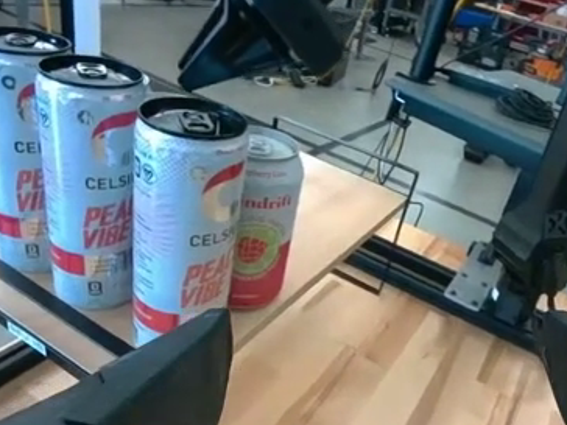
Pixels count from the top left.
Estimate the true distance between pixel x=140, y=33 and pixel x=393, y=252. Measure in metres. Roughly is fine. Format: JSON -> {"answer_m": 4.61}
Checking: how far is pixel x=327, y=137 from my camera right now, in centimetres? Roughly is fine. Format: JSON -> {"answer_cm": 329}
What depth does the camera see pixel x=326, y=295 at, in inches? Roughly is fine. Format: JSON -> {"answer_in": 25}
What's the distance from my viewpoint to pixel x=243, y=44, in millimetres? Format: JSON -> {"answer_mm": 334}
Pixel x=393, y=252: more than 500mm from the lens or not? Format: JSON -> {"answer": true}
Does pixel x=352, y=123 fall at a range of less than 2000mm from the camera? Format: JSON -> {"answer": false}
